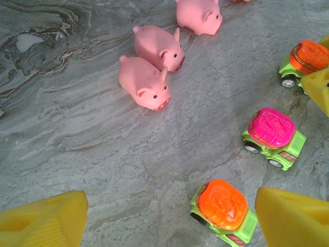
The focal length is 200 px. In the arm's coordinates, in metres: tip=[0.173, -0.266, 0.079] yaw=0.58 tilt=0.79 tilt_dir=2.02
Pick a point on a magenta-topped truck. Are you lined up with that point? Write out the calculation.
Magenta-topped truck: pixel (272, 136)
Going straight down, the gripper lands at: (158, 197)
Gap right in the image ≈ 0.079 m
Gap up in the image ≈ 0.043 m
Image right, in the arm's axes = (cos(yaw), sin(yaw)) = (cos(0.58), sin(0.58)) = (0.836, 0.548)
Image up, in the arm's axes = (-sin(yaw), cos(yaw)) = (-0.548, 0.836)
Move = gap right * image right + gap up * image up = 0.079 * (0.836, 0.548) + 0.043 * (-0.548, 0.836) = (0.042, 0.079) m
Target = tip + move = (0.173, -0.266) + (0.042, 0.079) = (0.215, -0.187) m
Length of the move = sqrt(0.042^2 + 0.079^2) = 0.089 m
Lined up (within 0.02 m)? 0.089 >= 0.02, so no
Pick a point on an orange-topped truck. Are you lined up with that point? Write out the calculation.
Orange-topped truck: pixel (224, 211)
Going straight down, the gripper lands at: (158, 197)
Gap right in the image ≈ 0.037 m
Gap up in the image ≈ -0.007 m
Image right, in the arm's axes = (cos(yaw), sin(yaw)) = (cos(0.58), sin(0.58)) = (0.836, 0.548)
Image up, in the arm's axes = (-sin(yaw), cos(yaw)) = (-0.548, 0.836)
Move = gap right * image right + gap up * image up = 0.037 * (0.836, 0.548) + (-0.007) * (-0.548, 0.836) = (0.035, 0.014) m
Target = tip + move = (0.173, -0.266) + (0.035, 0.014) = (0.208, -0.252) m
Length of the move = sqrt(0.035^2 + 0.014^2) = 0.038 m
Lined up (within 0.02 m)? 0.038 >= 0.02, so no
